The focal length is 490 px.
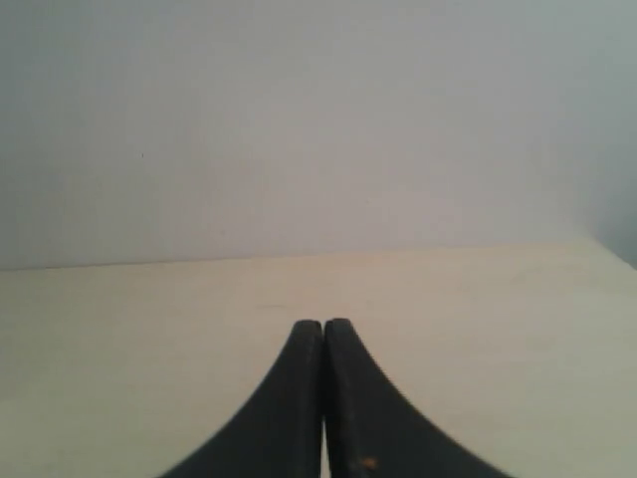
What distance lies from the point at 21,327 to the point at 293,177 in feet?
1.228

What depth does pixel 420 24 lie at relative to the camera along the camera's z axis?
60.2 centimetres

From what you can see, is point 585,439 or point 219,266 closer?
point 585,439

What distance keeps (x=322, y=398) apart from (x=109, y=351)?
0.484m

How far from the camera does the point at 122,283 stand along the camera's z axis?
2.177 feet

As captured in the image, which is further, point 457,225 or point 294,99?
point 457,225

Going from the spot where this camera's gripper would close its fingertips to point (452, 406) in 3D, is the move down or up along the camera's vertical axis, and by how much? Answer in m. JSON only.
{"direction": "down", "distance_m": 0.126}

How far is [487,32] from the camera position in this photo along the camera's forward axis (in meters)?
0.606

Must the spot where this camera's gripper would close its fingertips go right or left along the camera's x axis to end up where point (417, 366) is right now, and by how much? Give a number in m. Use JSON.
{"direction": "right", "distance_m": 0.095}

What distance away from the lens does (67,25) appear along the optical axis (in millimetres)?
597

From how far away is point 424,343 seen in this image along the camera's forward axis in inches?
20.05

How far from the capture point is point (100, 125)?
25.53 inches

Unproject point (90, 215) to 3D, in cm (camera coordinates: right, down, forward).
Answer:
(-32.1, -0.7, 69.8)

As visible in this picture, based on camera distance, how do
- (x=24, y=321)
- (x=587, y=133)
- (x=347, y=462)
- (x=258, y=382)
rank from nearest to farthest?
(x=347, y=462)
(x=258, y=382)
(x=24, y=321)
(x=587, y=133)

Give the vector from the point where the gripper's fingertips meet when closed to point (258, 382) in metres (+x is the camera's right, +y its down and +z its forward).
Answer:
(-0.057, 0.120, 0.345)

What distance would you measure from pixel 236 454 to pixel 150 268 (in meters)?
0.677

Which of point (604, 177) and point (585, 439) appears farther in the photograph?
point (604, 177)

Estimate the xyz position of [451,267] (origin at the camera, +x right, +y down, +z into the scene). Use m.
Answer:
(0.182, 0.064, 0.665)

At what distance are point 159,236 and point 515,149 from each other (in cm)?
51.3

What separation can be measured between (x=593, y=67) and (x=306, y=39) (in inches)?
14.36

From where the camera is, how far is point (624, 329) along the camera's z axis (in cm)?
51.7

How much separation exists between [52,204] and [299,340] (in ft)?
2.279

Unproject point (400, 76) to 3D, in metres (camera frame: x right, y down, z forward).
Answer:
(0.106, -0.184, 0.628)

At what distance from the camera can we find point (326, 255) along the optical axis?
71.8 centimetres

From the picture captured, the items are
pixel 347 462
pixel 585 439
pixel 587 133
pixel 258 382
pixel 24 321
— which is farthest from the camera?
pixel 587 133

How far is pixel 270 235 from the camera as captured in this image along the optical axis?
0.717 m

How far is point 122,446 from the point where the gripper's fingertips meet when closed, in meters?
0.351
